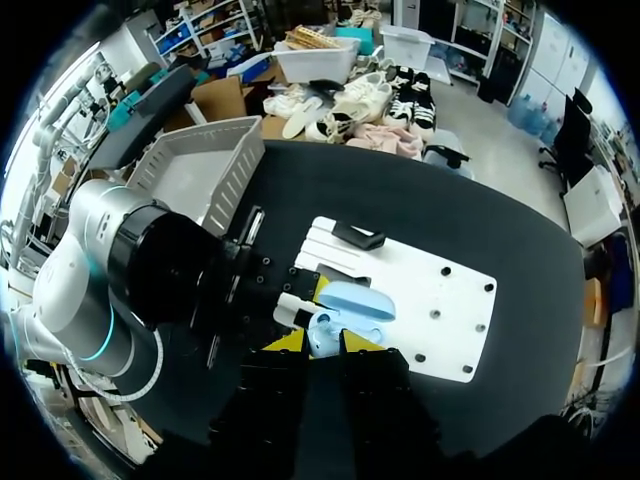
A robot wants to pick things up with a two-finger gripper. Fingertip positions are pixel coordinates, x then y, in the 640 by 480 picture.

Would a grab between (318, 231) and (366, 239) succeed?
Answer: No

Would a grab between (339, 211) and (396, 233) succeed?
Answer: No

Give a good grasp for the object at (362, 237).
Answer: [[352, 254], [363, 227]]

